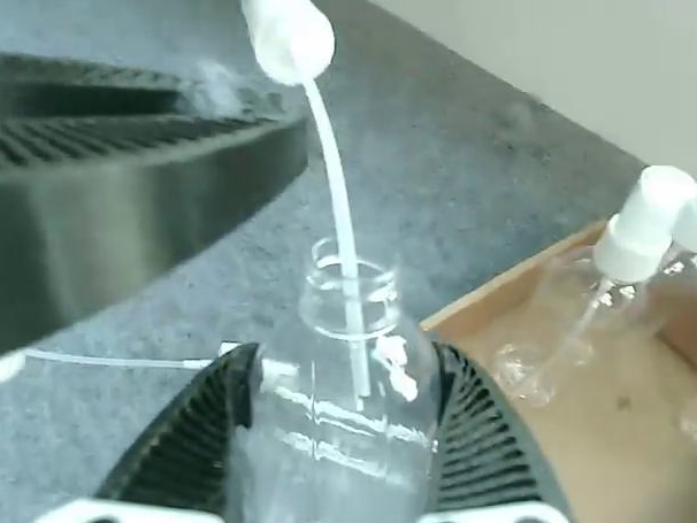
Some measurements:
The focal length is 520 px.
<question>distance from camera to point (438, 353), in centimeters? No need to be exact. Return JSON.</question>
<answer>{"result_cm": 12}</answer>
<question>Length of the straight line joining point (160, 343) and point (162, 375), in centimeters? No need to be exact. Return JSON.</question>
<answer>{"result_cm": 2}</answer>
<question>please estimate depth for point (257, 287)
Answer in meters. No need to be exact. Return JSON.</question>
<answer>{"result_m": 0.30}</answer>
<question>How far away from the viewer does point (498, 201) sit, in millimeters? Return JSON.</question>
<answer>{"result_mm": 368}</answer>
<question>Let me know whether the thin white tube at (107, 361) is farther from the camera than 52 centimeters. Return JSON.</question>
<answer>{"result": false}</answer>
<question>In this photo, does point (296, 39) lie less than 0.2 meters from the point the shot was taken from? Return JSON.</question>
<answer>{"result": true}</answer>
